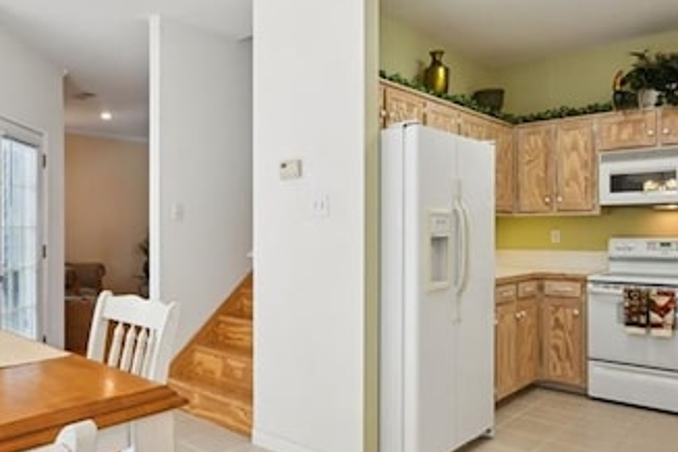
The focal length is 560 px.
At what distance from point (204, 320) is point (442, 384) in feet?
6.65

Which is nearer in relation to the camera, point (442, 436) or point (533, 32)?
point (442, 436)

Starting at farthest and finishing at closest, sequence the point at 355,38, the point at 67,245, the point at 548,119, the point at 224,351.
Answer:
the point at 67,245, the point at 548,119, the point at 224,351, the point at 355,38

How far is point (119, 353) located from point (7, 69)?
319 centimetres

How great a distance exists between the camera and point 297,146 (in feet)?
10.1

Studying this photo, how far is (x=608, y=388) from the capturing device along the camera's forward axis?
4.17 meters

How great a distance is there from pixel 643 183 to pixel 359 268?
2.63 m

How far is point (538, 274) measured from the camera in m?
4.49

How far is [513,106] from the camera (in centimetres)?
536

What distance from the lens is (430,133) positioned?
293 cm

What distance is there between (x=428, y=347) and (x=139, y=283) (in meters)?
6.49

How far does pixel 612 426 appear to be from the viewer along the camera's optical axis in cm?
372

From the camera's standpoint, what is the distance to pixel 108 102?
6.44 metres

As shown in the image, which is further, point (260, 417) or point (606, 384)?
point (606, 384)

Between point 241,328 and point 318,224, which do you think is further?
point 241,328

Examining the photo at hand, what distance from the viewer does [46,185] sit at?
16.0 feet

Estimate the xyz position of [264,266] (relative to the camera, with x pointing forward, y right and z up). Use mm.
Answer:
(3244, -449, -237)

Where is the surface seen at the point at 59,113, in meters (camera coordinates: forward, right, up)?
(5.15, -2.69, 1.08)

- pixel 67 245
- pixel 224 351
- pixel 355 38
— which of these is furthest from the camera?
pixel 67 245

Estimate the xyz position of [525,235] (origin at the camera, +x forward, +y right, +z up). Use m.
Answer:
(5.25, 1.63, -0.09)

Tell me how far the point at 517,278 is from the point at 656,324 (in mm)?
889

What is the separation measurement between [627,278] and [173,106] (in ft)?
11.3

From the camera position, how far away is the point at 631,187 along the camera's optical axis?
440 cm
